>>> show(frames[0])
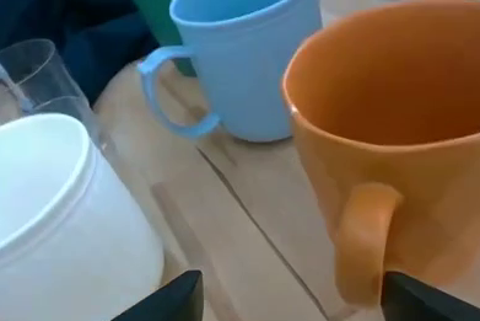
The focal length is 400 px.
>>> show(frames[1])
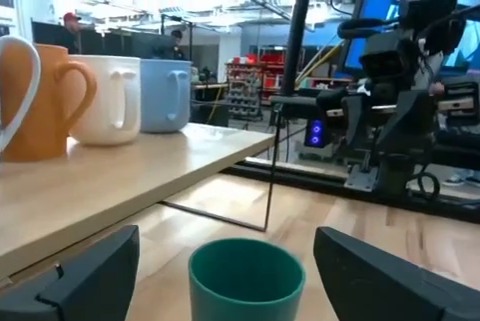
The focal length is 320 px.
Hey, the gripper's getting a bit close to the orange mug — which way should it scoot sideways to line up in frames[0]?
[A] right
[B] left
A
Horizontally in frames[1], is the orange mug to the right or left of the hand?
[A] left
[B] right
A
